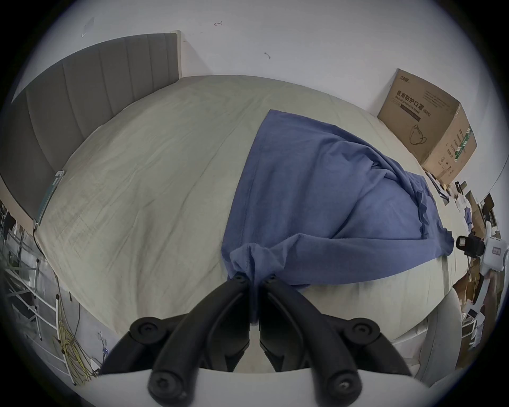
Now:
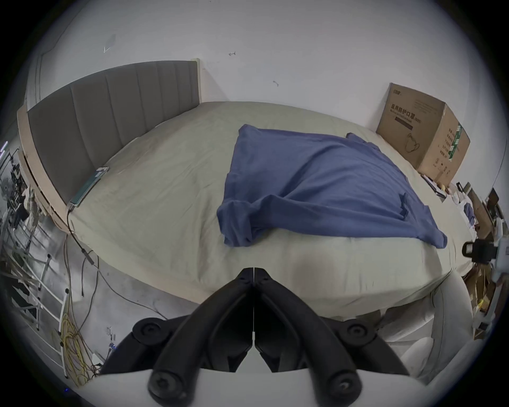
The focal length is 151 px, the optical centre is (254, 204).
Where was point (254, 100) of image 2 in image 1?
[242, 74]
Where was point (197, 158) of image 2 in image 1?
[150, 153]
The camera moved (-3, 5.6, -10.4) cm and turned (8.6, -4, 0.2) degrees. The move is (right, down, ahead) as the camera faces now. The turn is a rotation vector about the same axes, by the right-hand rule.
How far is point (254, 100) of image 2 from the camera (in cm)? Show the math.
Same point in image 1: (242, 74)
Lens distortion: too large to triangulate
Estimated depth ≈ 97.4 cm
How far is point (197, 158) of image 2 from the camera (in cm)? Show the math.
Same point in image 1: (150, 153)
Lens distortion: too large to triangulate
Estimated depth ≈ 34.7 cm
